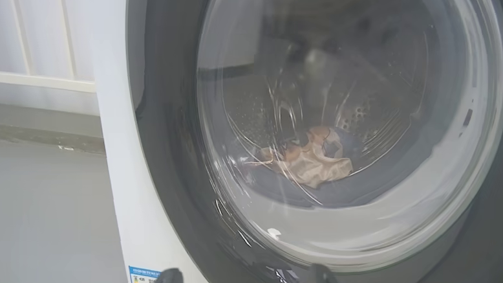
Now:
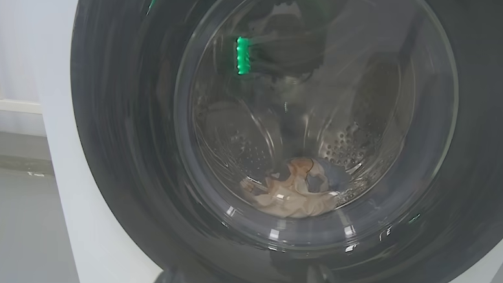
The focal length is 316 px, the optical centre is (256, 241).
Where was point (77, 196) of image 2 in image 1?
[122, 155]
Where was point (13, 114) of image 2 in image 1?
[43, 90]
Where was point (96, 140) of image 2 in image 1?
[144, 102]
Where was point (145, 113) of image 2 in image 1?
[185, 79]
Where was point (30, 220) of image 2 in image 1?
[63, 189]
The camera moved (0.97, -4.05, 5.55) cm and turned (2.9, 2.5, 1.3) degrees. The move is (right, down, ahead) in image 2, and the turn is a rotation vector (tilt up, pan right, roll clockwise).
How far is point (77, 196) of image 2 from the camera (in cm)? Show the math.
In image 1: (122, 155)
Lens distortion: small
Corrected for the turn = (122, 155) rotated by (-2.9, -2.5, -1.3) degrees = (105, 174)
Parallax in x = 105 − 77 = 28 px
Pixels from centre = 105 − 256 = -151 px
Depth = (focal length × move right − pixels from centre × move ahead) ÷ parallax = (316 × 0.97 − (-151) × 5.55) ÷ 28 = (306.52 − (-838.05)) ÷ 28 = 1144.57 ÷ 28 = 40.9 cm
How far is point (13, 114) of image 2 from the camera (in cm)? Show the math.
In image 1: (43, 90)
Lens distortion: too large to triangulate
Depth by eye ≈ 125.4 cm
